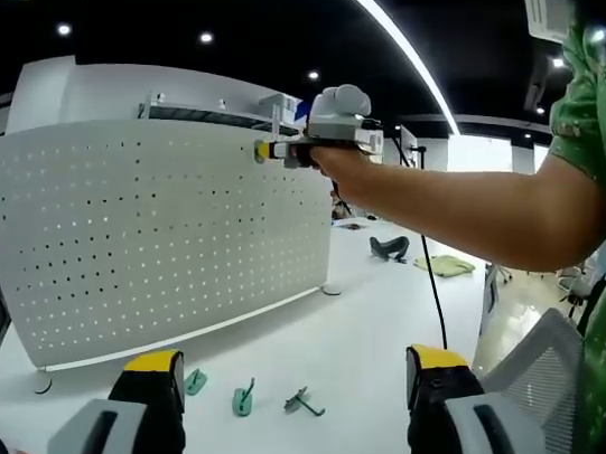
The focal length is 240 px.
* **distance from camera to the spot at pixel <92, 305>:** 23.2cm
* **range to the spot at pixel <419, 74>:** 231.4cm
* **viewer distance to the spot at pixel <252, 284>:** 45.8cm
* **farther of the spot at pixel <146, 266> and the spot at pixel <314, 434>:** the spot at pixel <146, 266>
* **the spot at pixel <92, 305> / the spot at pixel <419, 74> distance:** 347.3cm
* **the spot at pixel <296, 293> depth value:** 56.0cm
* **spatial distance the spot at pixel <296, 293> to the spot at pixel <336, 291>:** 11.6cm
